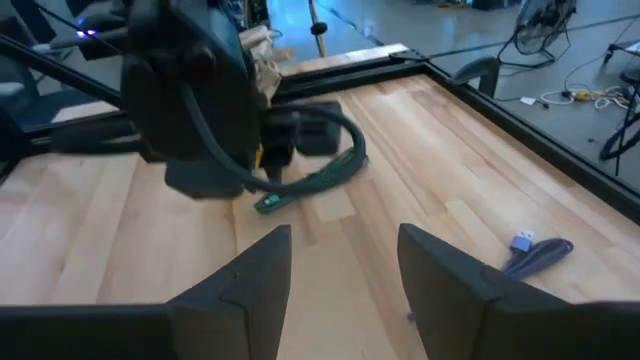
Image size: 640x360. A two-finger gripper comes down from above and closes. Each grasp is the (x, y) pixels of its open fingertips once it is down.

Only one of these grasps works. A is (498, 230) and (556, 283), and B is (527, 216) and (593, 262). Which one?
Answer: A

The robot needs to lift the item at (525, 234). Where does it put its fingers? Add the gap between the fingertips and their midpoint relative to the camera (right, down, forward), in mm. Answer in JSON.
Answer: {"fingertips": [[505, 230], [557, 276]], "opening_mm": 59, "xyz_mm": [200, 66, 304]}

